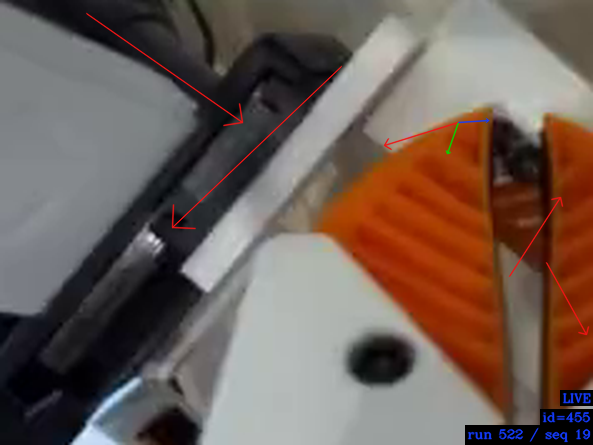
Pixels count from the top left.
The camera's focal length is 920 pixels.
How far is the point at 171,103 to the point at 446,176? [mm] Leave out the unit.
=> 75
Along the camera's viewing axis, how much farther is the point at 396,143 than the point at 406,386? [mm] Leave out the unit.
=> 82
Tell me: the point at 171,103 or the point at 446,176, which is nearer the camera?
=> point at 446,176
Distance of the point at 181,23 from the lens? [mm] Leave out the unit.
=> 412
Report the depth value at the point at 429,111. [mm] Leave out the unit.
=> 191
